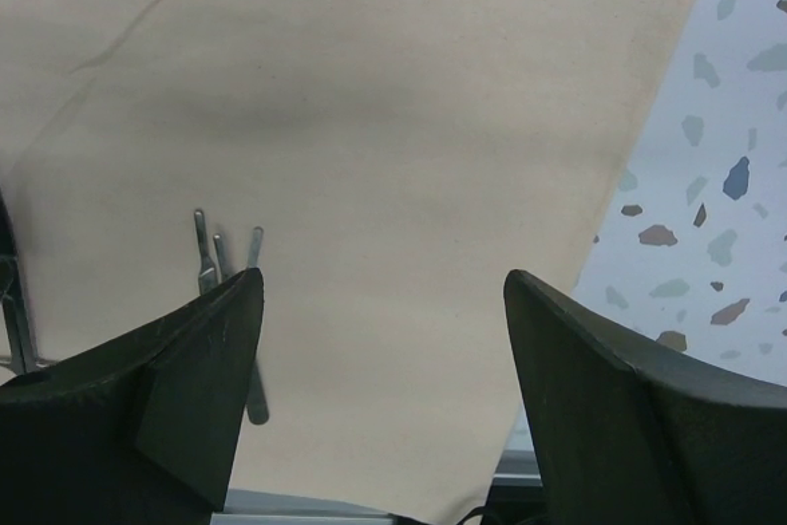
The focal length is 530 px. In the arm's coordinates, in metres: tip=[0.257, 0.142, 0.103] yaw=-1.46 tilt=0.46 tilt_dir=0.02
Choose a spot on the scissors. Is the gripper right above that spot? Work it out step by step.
Scissors: pixel (22, 360)
Spot straight below the gripper: (376, 174)
Gap right in the image ≈ -0.183 m
Gap up in the image ≈ -0.096 m
Image right, in the arm's axes = (cos(yaw), sin(yaw)) = (cos(-1.46), sin(-1.46)) = (0.111, -0.994)
Image up, in the arm's axes = (-sin(yaw), cos(yaw)) = (0.994, 0.111)
Move = gap right * image right + gap up * image up = -0.183 * (0.111, -0.994) + (-0.096) * (0.994, 0.111) = (-0.116, 0.171) m
New position = tip + move = (0.257, 0.142) + (-0.116, 0.171) = (0.141, 0.313) m
Length of the move = sqrt((-0.116)^2 + 0.171^2) = 0.207 m
Lined up (within 0.02 m)? 0.207 >= 0.02, so no
